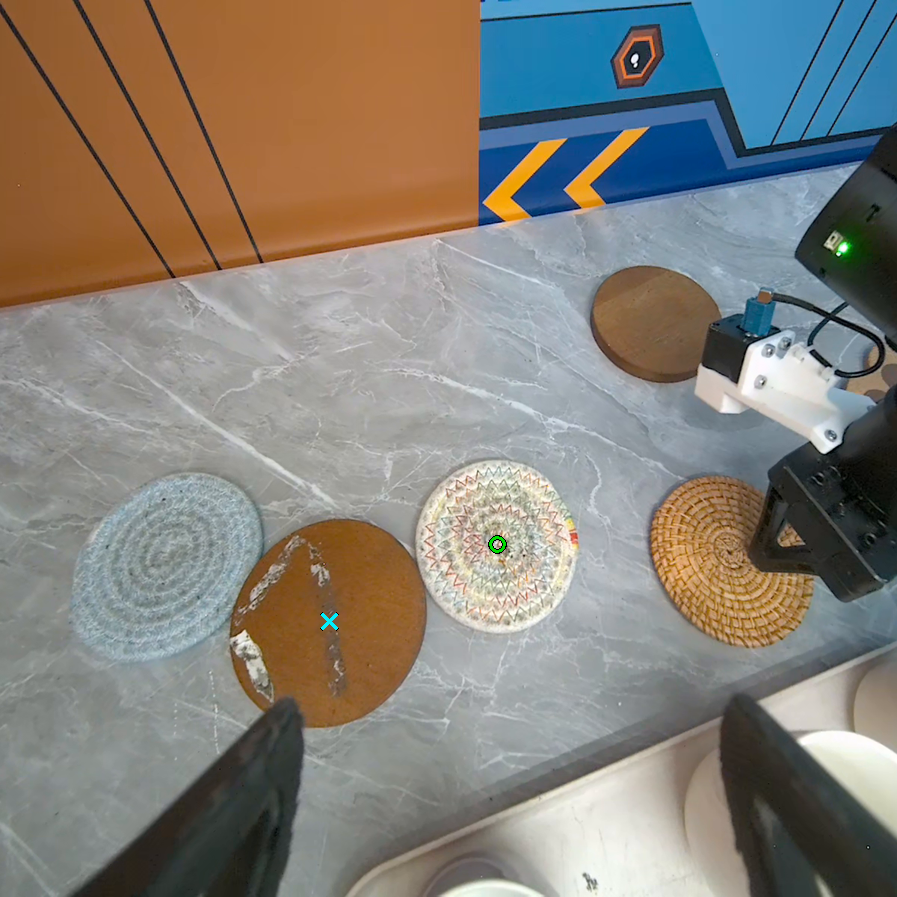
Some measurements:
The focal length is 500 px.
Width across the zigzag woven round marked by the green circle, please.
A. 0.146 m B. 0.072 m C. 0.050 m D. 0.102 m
D
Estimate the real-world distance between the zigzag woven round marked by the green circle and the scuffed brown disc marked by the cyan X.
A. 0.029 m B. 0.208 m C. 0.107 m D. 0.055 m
C
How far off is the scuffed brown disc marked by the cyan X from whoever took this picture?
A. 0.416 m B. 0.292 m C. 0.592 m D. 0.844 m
B
